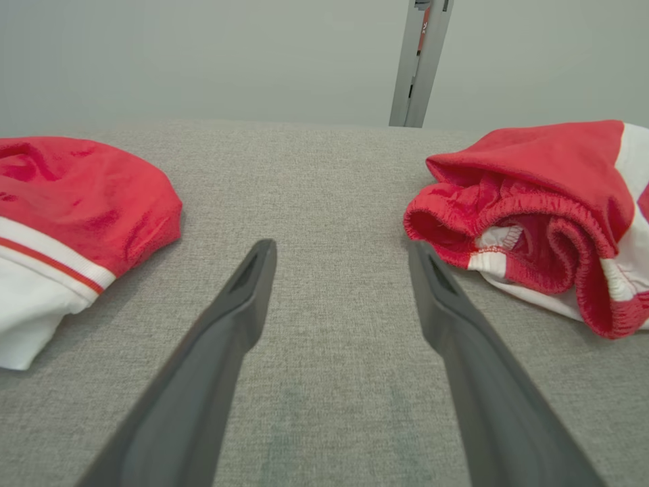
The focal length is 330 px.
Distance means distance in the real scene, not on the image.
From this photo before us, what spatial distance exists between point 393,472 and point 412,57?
66.0 cm

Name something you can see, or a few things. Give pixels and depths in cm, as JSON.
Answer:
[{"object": "garment", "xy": [575, 223], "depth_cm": 16.3}]

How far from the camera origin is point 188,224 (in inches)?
8.98

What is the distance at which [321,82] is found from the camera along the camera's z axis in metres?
0.619

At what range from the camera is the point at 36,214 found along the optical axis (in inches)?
6.20

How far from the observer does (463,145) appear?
35.4 cm

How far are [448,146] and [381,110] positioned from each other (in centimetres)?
35.6

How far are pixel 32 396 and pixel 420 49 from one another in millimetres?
699

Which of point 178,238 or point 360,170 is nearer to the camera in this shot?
point 178,238

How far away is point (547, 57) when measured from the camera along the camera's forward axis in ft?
1.993

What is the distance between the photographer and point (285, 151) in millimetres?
315

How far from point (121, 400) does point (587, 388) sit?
22.2cm

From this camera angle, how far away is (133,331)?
0.170 meters

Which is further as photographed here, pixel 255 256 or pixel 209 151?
pixel 209 151

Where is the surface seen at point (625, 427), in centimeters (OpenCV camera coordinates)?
(14.2, 8.7, 14.7)

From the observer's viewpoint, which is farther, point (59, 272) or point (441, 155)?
point (441, 155)

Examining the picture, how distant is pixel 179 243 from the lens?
214 mm

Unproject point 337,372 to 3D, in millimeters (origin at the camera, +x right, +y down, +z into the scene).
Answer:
(7, 62, 161)
